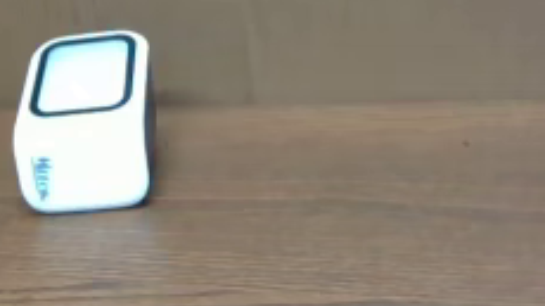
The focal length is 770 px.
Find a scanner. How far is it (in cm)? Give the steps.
Position in the image: (81, 126)
Edges: (16, 126), (153, 119)
Size in the image = √((153 - 16)² + (126 - 119)²) = 137 px
Physical size ≈ 9.3 cm
Distance = focal length × physical size / size in the image = 770 × 9.3 / 137 = 52.3 cm
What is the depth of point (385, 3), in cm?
58.5
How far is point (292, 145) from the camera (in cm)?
57.3
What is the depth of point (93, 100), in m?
0.525
